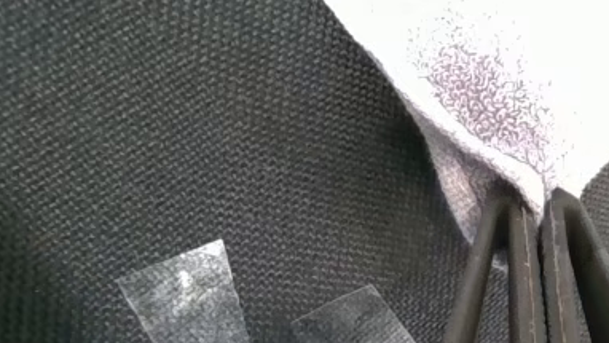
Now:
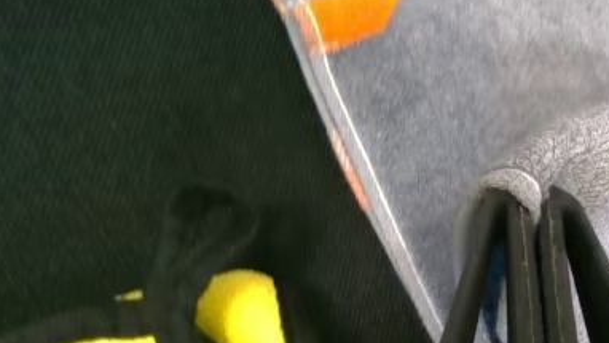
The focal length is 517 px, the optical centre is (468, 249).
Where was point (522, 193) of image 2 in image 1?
moved
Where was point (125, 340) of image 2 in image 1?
out of view
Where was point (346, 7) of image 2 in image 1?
out of view
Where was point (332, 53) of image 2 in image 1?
out of view
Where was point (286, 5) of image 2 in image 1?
out of view
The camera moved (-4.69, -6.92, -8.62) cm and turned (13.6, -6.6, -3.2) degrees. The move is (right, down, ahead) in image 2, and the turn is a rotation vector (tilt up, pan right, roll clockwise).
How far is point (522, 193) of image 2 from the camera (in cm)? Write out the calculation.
Match in image 1: it moved, so can't triangulate
Estimated depth: about 12.4 cm
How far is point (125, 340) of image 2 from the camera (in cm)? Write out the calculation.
Match in image 1: out of view, so can't triangulate
Estimated depth: about 12.4 cm
